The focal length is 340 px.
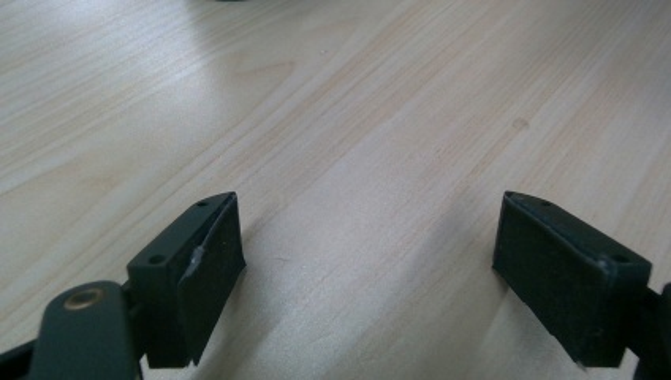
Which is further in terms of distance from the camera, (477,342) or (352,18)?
(352,18)

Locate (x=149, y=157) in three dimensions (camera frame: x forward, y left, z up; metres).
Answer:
(0.123, 0.067, 0.012)

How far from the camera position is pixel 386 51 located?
15.0 cm

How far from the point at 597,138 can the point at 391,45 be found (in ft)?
0.293

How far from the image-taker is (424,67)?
145mm

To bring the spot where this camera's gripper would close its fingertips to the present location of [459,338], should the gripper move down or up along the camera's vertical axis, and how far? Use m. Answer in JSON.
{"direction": "down", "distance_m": 0.034}

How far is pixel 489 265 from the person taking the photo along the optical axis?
10.5 centimetres

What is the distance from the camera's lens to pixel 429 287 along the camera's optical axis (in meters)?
0.102

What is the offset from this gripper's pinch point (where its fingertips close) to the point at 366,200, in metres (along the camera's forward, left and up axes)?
(0.002, -0.001, 0.004)

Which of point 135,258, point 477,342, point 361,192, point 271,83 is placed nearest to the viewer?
point 135,258

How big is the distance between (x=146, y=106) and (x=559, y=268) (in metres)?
0.144

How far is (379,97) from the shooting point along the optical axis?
0.450 ft

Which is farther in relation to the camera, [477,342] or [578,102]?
[578,102]

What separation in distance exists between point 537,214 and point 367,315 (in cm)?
5.2

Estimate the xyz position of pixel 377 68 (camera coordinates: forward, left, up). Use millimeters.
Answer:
(145, -18, 51)

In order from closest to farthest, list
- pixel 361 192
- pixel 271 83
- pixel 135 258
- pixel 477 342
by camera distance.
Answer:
1. pixel 135 258
2. pixel 477 342
3. pixel 361 192
4. pixel 271 83

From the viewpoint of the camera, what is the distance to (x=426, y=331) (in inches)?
3.78

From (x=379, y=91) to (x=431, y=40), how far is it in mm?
40

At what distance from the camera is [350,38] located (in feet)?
0.503

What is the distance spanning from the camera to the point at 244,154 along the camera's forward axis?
0.124 metres

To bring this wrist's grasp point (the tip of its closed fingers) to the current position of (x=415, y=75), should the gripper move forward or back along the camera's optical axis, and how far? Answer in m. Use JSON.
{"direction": "forward", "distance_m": 0.029}

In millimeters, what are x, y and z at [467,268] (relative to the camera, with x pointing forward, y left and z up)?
(105, -40, -24)

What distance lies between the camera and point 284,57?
0.483 ft

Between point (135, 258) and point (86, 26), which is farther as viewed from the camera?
point (86, 26)

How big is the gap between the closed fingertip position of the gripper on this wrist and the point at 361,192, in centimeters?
0.8

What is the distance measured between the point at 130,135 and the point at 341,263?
0.092 meters
